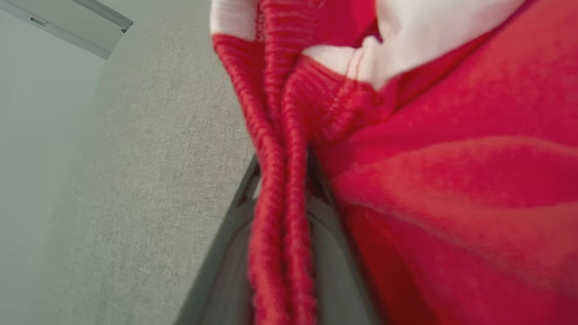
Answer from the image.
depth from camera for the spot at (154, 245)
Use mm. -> I'd estimate 219 millimetres.
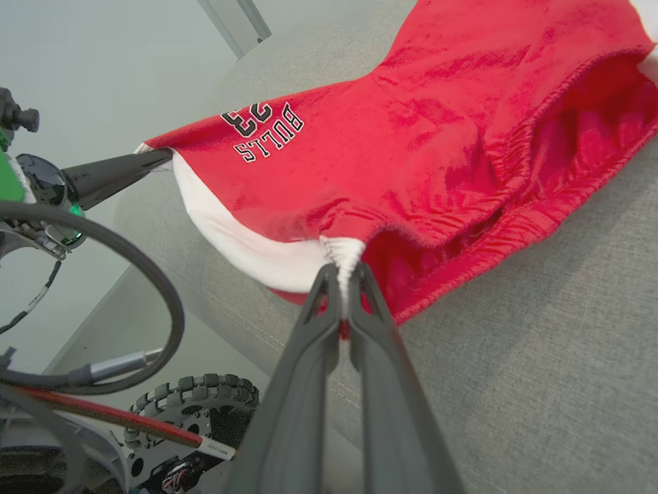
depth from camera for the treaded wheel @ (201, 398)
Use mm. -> I'd estimate 431 millimetres.
